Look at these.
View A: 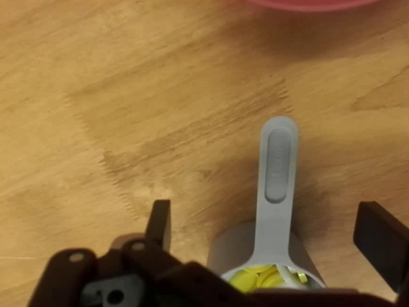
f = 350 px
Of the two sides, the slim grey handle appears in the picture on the right.
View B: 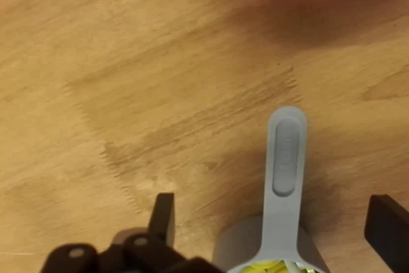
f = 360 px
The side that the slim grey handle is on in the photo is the right.
